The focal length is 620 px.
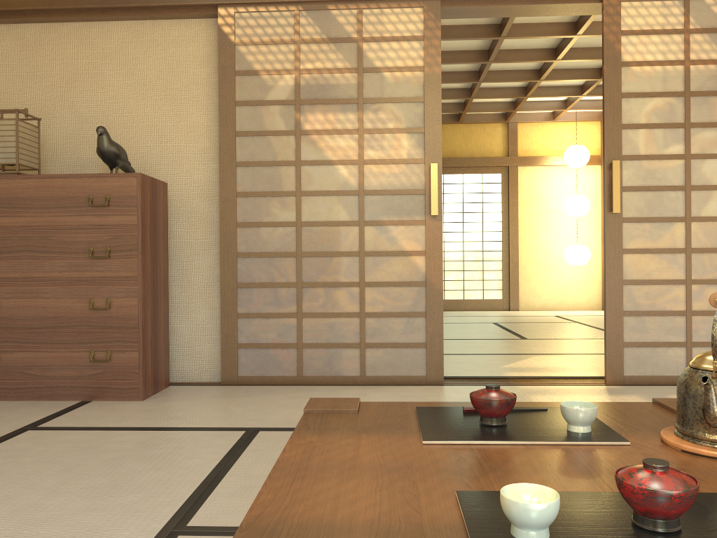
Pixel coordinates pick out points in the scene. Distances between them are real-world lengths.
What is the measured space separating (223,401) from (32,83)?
2.35 metres

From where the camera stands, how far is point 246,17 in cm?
370

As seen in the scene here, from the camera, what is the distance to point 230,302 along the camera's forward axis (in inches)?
145

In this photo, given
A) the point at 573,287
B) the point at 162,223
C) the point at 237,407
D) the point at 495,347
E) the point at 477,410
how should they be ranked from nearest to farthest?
the point at 477,410 → the point at 237,407 → the point at 162,223 → the point at 495,347 → the point at 573,287

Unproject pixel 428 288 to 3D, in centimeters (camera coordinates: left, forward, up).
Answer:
(-41, 364, -12)

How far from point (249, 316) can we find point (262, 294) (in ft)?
0.51

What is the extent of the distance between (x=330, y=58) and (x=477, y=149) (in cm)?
628

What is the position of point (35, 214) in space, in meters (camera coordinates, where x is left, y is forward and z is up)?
(1.70, 3.26, 0.29)

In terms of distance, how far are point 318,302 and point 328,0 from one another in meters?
1.77

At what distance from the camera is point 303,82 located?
12.1ft

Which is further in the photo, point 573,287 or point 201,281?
point 573,287

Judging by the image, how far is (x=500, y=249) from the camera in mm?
9600

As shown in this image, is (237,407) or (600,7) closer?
(237,407)

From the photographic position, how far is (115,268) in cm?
324

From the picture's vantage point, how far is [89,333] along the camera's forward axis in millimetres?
3248

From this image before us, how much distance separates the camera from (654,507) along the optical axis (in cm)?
77

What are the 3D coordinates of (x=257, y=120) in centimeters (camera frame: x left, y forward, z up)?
(60, 369, 89)

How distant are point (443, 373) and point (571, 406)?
7.68ft

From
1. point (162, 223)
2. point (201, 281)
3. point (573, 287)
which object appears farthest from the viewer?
point (573, 287)

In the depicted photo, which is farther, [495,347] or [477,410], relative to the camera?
[495,347]

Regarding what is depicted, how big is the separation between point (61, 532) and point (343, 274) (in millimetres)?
2257

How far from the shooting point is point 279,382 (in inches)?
145

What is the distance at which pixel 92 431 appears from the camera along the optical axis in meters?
2.63
